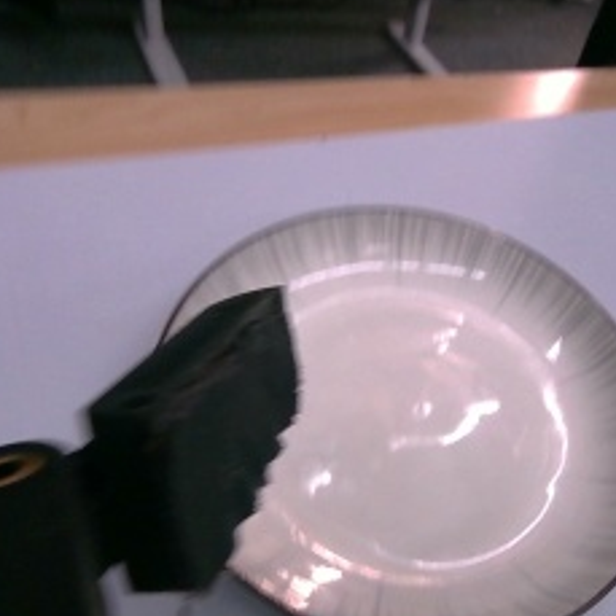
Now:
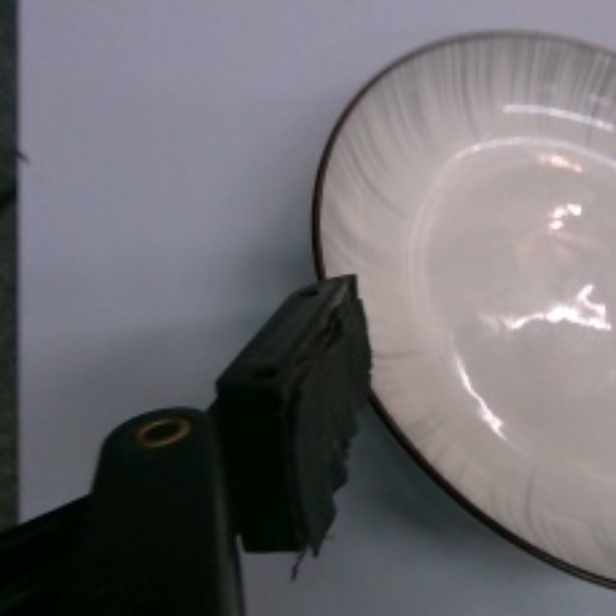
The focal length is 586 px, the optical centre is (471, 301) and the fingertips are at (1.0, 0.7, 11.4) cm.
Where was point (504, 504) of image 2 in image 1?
out of view
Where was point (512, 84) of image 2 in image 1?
[322, 255]
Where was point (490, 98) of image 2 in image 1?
[306, 270]
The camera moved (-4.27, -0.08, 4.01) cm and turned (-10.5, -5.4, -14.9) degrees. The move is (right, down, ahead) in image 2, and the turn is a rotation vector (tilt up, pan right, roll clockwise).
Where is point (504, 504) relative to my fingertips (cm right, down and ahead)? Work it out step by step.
Same point in image 1: out of view, so can't triangulate
Depth by eye ~ 15.0 cm
Right of the camera = (x - centre x) * depth / focal length = (504 - 471) * 15.0 / 586 = 0.8 cm
Down from the camera = (y - centre y) * depth / focal length = (504 - 301) * 15.0 / 586 = 5.2 cm
Offset = (right, down, depth) - fingertips = (0.8, 5.2, 15.0) - (1.0, 0.7, 11.4) = (-0.2, 4.5, 3.6) cm
Between the fingers? no
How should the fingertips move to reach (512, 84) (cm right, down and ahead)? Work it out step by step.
Same point in image 1: (322, 255)
Lens distortion: small
With the camera's turn undone = (322, 255) rotated by (10.5, 5.4, 14.9) degrees = (406, 116)
Disparity in x = 406 - 512 = -106 px
Pixels from centre = 406 - 471 = -65 px
Depth = (focal length * move right - pixels from centre * move ahead) / disparity = (586 * (-4.27) - (-65) * 4.01) / (-106) = (-2502.22 - (-260.65)) / (-106) = -2241.57 / (-106) = 21.1 cm
Right of the camera = (x - centre x) * depth / focal length = (512 - 471) * 21.1 / 586 = 1.5 cm
Down from the camera = (y - centre y) * depth / focal length = (84 - 301) * 21.1 / 586 = -7.8 cm
Offset = (right, down, depth) - fingertips = (1.5, -7.8, 21.1) - (1.0, 0.7, 11.4) = (0.5, -8.5, 9.7) cm
Between the fingers? no
